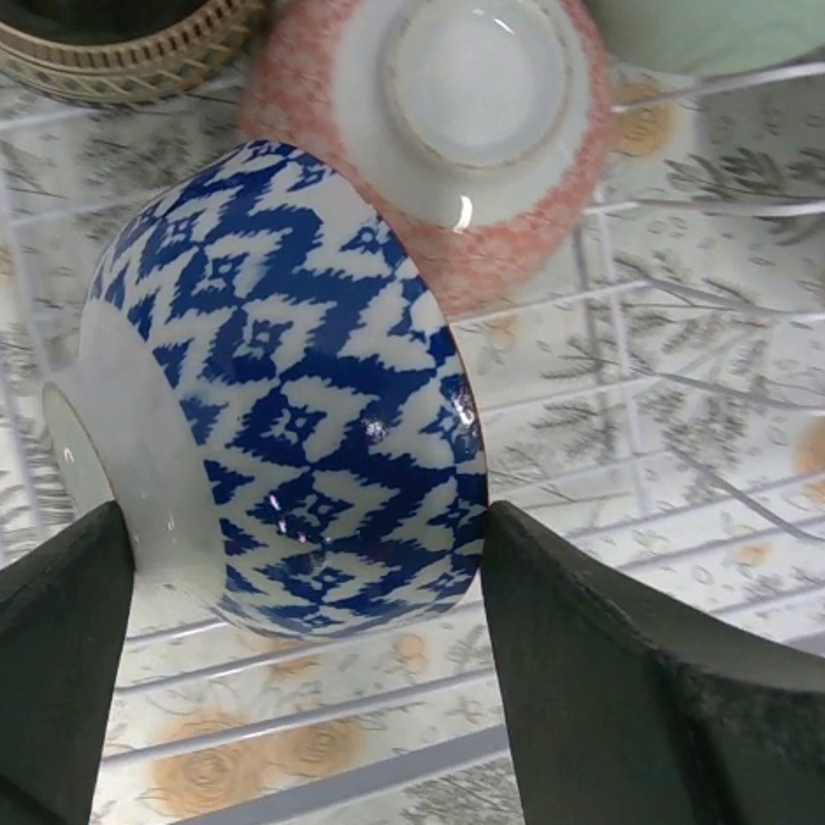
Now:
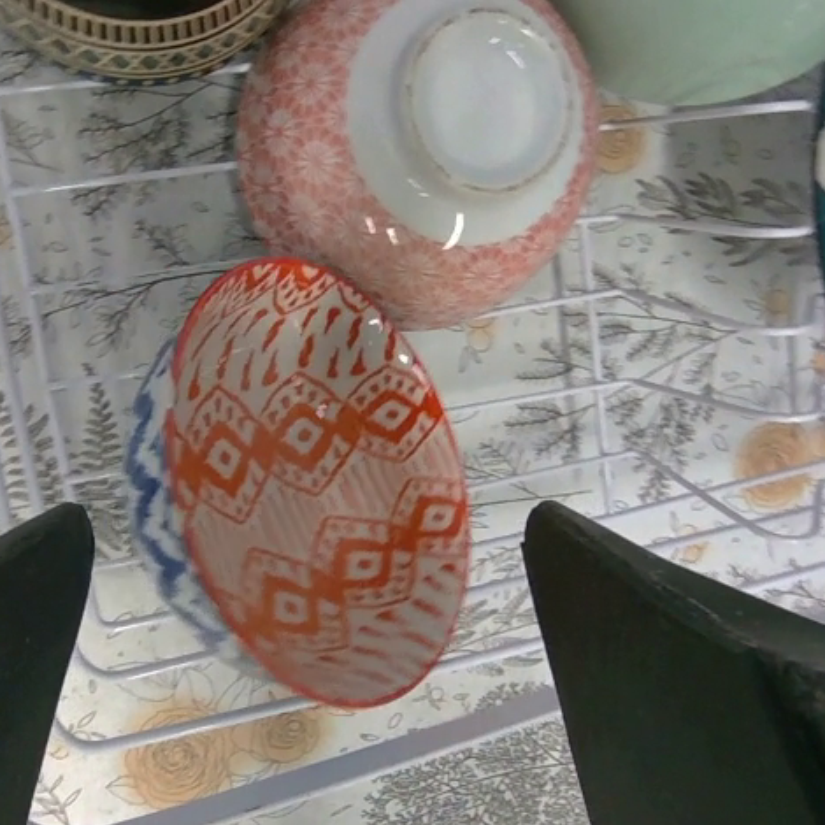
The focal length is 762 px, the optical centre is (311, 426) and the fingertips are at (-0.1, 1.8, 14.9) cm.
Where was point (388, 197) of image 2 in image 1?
[382, 183]
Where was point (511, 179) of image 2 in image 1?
[508, 153]
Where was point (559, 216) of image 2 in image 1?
[569, 189]
